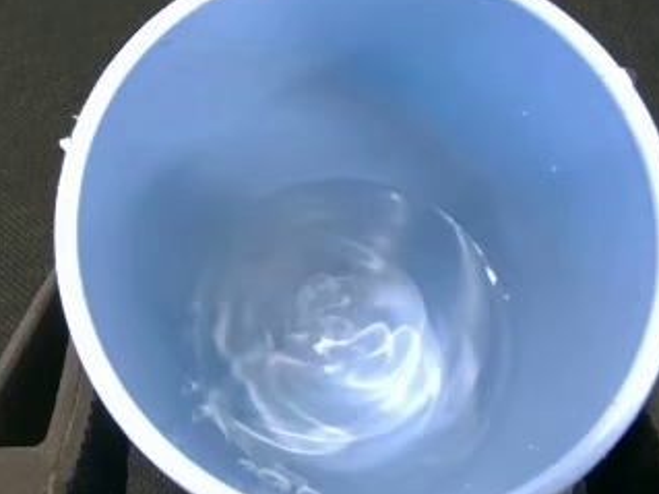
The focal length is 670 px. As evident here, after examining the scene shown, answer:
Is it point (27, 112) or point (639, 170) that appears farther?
point (27, 112)

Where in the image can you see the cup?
(364, 153)

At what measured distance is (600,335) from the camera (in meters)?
0.086

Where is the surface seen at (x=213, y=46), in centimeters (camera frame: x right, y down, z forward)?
(-1.6, -2.8, 9.2)

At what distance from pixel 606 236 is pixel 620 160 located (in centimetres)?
1.0

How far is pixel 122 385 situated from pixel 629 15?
21.1 cm

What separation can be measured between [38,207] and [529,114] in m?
0.151

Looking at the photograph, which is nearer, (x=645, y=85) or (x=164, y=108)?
(x=164, y=108)

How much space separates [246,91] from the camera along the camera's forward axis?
103mm

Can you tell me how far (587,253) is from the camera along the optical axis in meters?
0.093

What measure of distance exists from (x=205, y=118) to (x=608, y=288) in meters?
0.061

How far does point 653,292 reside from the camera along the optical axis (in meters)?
0.077

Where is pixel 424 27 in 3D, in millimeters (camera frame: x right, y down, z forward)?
(13, -31, 97)

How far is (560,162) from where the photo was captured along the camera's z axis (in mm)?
97

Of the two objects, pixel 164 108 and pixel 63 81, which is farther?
pixel 63 81

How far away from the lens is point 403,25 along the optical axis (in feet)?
0.320

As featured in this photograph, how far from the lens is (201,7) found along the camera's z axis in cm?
8.6

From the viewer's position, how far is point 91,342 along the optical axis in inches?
2.78
